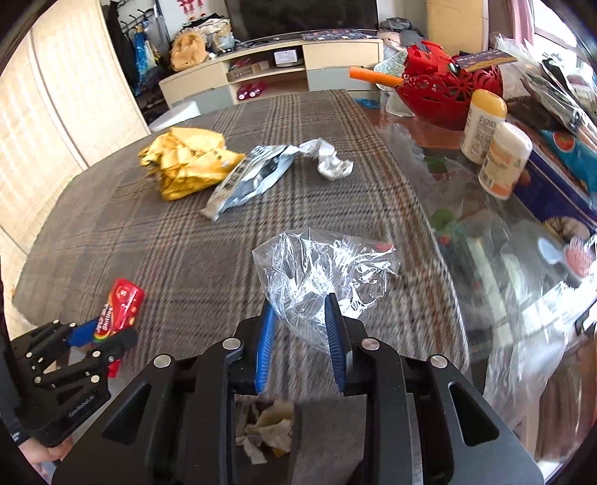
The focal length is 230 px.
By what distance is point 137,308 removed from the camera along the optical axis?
168mm

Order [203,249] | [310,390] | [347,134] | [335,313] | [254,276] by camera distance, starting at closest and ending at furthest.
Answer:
[335,313]
[310,390]
[254,276]
[203,249]
[347,134]

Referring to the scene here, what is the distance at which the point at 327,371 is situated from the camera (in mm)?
130

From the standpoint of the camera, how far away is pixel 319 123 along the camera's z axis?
1.053 feet

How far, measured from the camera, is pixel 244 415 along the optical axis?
0.389 ft

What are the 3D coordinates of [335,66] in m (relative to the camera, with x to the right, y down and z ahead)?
(0.225, -1.084, 1.065)

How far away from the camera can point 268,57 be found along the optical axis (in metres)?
1.155

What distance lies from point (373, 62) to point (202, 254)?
1.498 m

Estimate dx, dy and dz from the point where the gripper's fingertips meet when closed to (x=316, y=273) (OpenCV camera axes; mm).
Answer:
(11, -19, 13)

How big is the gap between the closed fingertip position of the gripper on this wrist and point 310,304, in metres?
0.007

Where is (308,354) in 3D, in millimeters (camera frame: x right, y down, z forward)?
(6, 71, 139)

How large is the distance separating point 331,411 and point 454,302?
0.113 metres

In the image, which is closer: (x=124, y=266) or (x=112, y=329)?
(x=112, y=329)

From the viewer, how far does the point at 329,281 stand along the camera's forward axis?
141 mm

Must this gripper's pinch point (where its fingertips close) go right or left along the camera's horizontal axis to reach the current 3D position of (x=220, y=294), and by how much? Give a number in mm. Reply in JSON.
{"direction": "left", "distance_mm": 63}

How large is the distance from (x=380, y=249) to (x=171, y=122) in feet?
4.524

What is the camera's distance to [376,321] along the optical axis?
0.144m

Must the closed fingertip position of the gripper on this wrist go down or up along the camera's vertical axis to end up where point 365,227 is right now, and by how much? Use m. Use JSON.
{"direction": "up", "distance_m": 0.052}

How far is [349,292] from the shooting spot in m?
0.144

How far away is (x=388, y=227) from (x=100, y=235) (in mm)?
389

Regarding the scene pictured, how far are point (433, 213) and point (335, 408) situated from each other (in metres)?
0.191

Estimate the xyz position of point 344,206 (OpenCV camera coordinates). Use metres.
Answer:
(0.043, -0.036, 0.209)

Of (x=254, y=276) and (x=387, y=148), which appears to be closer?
(x=254, y=276)

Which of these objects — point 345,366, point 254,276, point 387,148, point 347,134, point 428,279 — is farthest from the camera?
point 347,134

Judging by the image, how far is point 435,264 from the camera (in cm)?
15.5

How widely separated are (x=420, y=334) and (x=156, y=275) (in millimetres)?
233

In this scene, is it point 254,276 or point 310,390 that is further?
point 254,276
